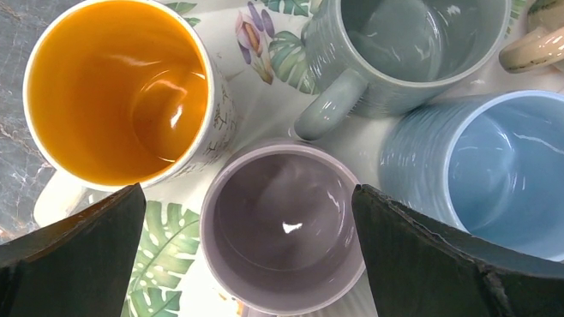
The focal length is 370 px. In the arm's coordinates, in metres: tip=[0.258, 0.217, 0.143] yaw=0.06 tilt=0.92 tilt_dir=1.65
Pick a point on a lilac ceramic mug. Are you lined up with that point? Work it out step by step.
Lilac ceramic mug: at (281, 251)
Going straight down, the gripper lands at: (252, 178)
Offset right in the picture: about 0.021 m
Offset up in the picture: about -0.054 m
Picture right, in the arm's axes = (cos(yaw), sin(yaw)) = (cos(0.06), sin(0.06)) = (0.998, 0.060)
Picture up, in the arm's axes = (-sin(yaw), cos(yaw)) = (-0.060, 0.998)
Move = offset right * picture right + offset up * picture up = 0.021 * (0.998, 0.060) + (-0.054) * (-0.060, 0.998) = (0.024, -0.053) m
Target = tip + move = (0.258, 0.217) + (0.024, -0.053) = (0.282, 0.164) m
Length of the move = sqrt(0.024^2 + (-0.053)^2) = 0.058 m
Lined up (within 0.02 m)? 0.058 >= 0.02, so no
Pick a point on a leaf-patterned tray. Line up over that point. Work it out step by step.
Leaf-patterned tray: at (249, 16)
Going straight down, the gripper lands at: (252, 178)
Offset right in the picture: about -0.004 m
Offset up in the picture: about 0.122 m
Picture right, in the arm's axes = (cos(yaw), sin(yaw)) = (cos(0.06), sin(0.06)) = (0.998, 0.060)
Picture up, in the arm's axes = (-sin(yaw), cos(yaw)) = (-0.060, 0.998)
Move = offset right * picture right + offset up * picture up = -0.004 * (0.998, 0.060) + 0.122 * (-0.060, 0.998) = (-0.011, 0.122) m
Target = tip + move = (0.258, 0.217) + (-0.011, 0.122) = (0.247, 0.339) m
Length of the move = sqrt((-0.011)^2 + 0.122^2) = 0.122 m
Lined up before the move (within 0.02 m)? 0.122 >= 0.02, so no
